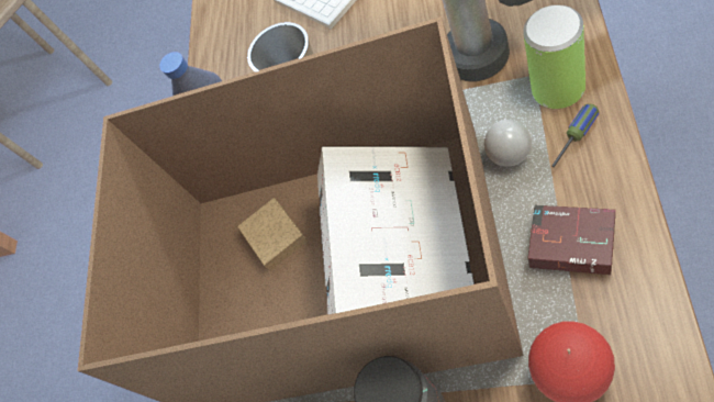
In this photo, of the can seen at (x=556, y=56) and pixel (x=201, y=283), the one closer to the camera is the can seen at (x=556, y=56).
Along the camera's viewing axis, the screwdriver seen at (x=579, y=126) is 82.8 cm out.
The distance separating the can seen at (x=556, y=56) and the box seen at (x=271, y=234) is roughly 40.8 cm.
The distance separating the screwdriver seen at (x=579, y=126) and pixel (x=233, y=20) is roughly 59.8 cm.
The estimated depth of pixel (x=706, y=327) from the camera is 150.3 cm.
Pixel (x=286, y=133) lies at a distance from pixel (x=242, y=291) of about 21.3 cm.
